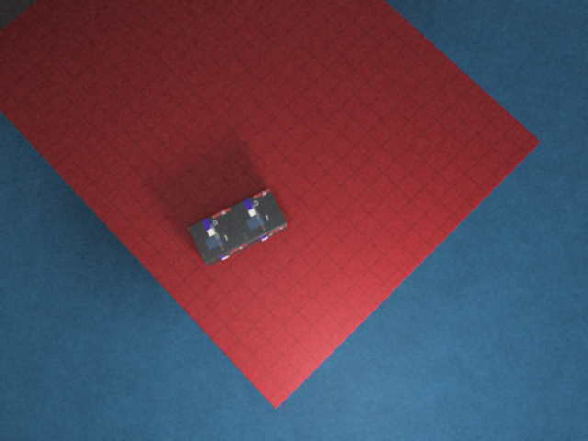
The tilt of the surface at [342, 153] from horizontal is 0 deg.
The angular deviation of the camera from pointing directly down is 11 deg.
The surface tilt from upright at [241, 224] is 90 deg.
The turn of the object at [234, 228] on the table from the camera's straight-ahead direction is 66 deg.
